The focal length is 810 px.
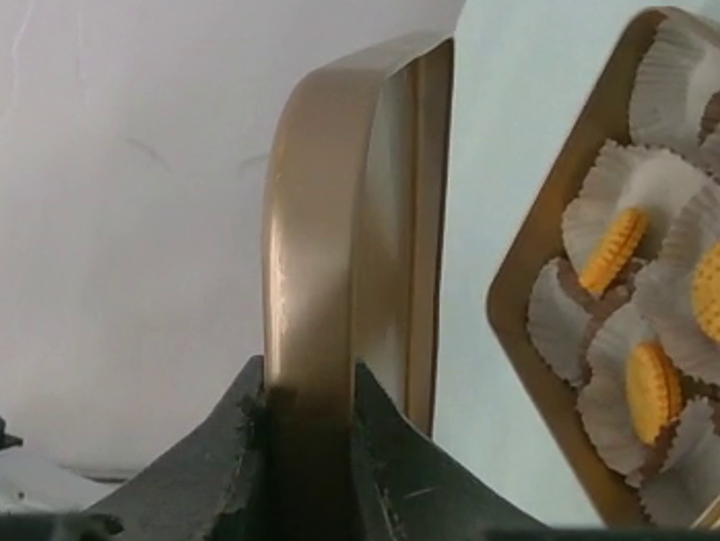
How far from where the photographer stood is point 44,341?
0.79 m

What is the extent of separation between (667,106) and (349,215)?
329mm

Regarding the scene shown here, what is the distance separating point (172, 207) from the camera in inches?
29.20

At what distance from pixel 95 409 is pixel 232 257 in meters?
0.24

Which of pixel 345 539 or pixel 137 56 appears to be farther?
pixel 137 56

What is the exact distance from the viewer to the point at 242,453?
94 mm

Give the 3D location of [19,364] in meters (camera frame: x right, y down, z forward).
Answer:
(-0.345, 0.095, 0.797)

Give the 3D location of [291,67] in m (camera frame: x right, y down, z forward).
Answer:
(-0.059, -0.175, 0.695)

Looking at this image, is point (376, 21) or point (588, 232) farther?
point (376, 21)

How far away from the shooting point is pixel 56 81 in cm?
65.0

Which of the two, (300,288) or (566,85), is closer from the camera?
(300,288)

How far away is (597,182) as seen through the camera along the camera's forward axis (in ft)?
1.39

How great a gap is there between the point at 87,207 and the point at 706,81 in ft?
1.76

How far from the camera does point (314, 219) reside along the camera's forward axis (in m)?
0.10

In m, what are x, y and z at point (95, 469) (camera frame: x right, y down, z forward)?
(-0.303, 0.228, 0.908)

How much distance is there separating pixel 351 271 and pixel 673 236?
1.027 ft

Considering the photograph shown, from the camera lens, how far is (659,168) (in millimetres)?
398

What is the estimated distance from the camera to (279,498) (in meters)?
0.11

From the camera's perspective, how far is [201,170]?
2.390 ft

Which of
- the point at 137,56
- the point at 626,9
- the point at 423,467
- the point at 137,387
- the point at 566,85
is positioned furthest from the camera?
the point at 137,387

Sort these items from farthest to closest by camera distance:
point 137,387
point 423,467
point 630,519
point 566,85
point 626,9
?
point 137,387 → point 566,85 → point 626,9 → point 630,519 → point 423,467

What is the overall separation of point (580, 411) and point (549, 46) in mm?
253
